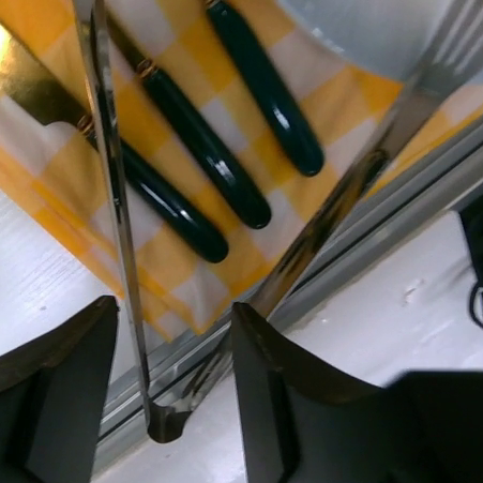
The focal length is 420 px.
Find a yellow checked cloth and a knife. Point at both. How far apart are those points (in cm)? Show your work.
Yellow checked cloth: at (44, 166), depth ≈ 15.6 cm
Knife: at (223, 168), depth ≈ 17.5 cm
Offset across the image ≈ 6.8 cm
Depth offset = 17.5 − 15.6 = 1.9 cm
Distance = √(offset across the image² + depth offset²) = √(6.8² + 1.9²) = 7.1 cm
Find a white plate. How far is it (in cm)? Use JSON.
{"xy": [382, 36], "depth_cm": 13.7}
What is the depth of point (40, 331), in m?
0.198
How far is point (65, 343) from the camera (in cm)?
10.1
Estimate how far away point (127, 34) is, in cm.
14.5
